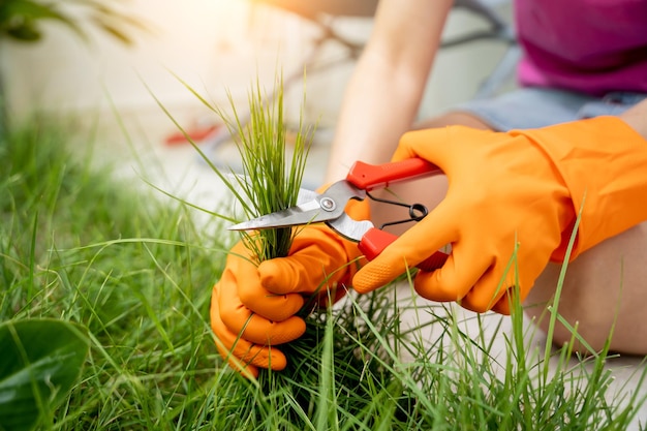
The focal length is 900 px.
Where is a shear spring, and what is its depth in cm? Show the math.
Position in the image: (412, 209)
Edge pixels: (366, 194), (426, 215)
Apparent size = √((426 - 366)² + (215 - 194)²) = 64 px
Actual size ≈ 5.0 cm
Distance from the camera = focal length × actual size / apparent size = 900 × 5.0 / 64 = 70.3 cm
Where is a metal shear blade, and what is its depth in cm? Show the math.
Position in the image: (307, 209)
Edge pixels: (229, 229), (363, 191)
Apparent size = √((363 - 229)² + (229 - 191)²) = 139 px
Actual size ≈ 9.9 cm
Distance from the camera = focal length × actual size / apparent size = 900 × 9.9 / 139 = 64.1 cm
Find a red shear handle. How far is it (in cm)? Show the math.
Position in the image: (389, 173)
Edge pixels: (346, 178), (439, 168)
Apparent size = √((439 - 346)² + (178 - 168)²) = 94 px
Actual size ≈ 7.0 cm
Distance from the camera = focal length × actual size / apparent size = 900 × 7.0 / 94 = 67.0 cm
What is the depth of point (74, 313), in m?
0.68
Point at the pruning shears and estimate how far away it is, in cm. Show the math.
Position in the image: (358, 191)
Edge pixels: (229, 228), (440, 173)
Apparent size = √((440 - 229)² + (228 - 173)²) = 218 px
Actual size ≈ 15.7 cm
Distance from the camera = focal length × actual size / apparent size = 900 × 15.7 / 218 = 64.8 cm
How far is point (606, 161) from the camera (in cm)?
68.2
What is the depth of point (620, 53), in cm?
93.1
